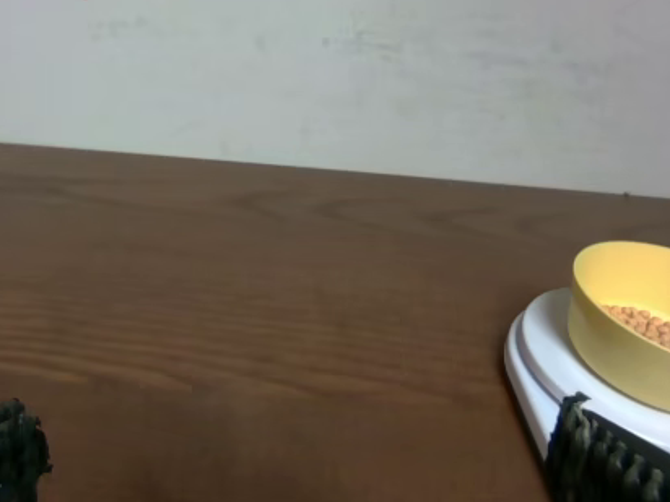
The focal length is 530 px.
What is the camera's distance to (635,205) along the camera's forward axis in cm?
63.7

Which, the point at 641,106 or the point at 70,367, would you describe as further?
the point at 641,106

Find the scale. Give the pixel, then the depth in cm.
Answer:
(556, 385), 30.5 cm

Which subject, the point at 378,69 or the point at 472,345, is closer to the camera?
the point at 472,345

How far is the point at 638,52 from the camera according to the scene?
57.3cm

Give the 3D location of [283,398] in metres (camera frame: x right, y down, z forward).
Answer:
(-0.031, 0.088, 0.313)

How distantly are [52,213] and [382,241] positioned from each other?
29.8cm

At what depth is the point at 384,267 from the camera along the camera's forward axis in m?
0.452

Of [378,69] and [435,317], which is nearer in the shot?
[435,317]

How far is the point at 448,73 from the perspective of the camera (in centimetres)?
56.9

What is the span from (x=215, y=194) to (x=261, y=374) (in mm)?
251

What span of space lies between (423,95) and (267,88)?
16.9 centimetres

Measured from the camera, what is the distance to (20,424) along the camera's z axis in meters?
0.087

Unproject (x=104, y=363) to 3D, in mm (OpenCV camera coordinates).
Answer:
(-142, 69, 316)

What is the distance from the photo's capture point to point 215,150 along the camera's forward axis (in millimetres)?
595

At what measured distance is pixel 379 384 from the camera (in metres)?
0.334

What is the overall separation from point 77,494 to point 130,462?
28 millimetres

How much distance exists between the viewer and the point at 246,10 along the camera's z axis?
0.523m
